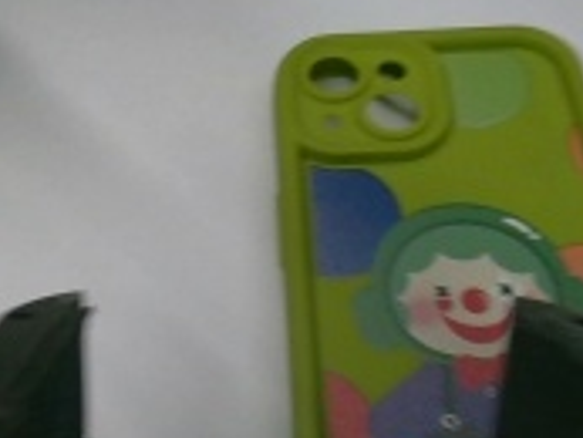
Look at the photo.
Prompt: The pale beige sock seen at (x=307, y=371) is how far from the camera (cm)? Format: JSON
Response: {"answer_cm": null}

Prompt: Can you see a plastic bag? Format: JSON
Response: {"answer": false}

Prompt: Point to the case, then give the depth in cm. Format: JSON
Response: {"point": [402, 224], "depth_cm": 16.4}

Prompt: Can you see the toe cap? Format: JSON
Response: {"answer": false}

